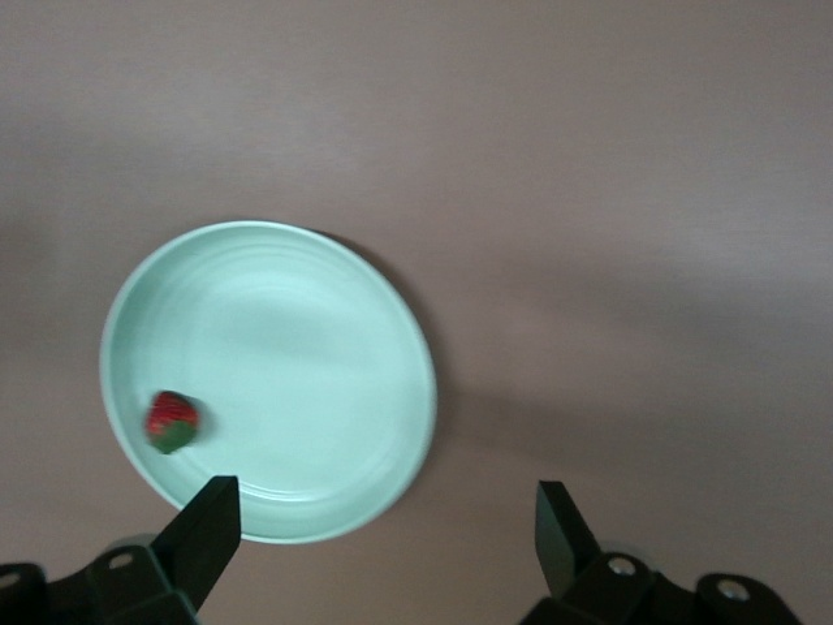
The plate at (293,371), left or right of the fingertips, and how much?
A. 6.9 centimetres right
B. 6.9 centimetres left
B
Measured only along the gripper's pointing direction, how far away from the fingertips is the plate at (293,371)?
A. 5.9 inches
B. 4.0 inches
A
